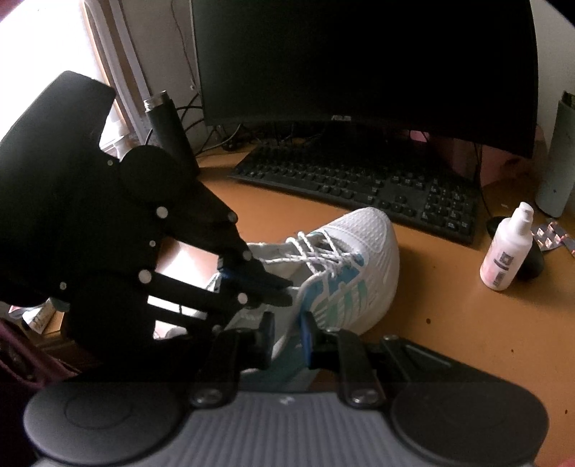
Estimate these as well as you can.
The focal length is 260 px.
Is point (x=230, y=94) farther from the camera than point (x=287, y=147), or is it the other way around? Reply in plain English.
=> point (x=287, y=147)
which is deeper point (x=239, y=62) or point (x=307, y=257)
Reply in plain English.
=> That would be point (x=239, y=62).
How far does point (x=495, y=217) lie from the point of view of this shot? Reply in plain English.
=> 11.5 inches from the camera.
Of point (x=329, y=225) and point (x=307, y=207), which sits deeper in the scene? Reply in plain English.
=> Point (x=307, y=207), by depth.
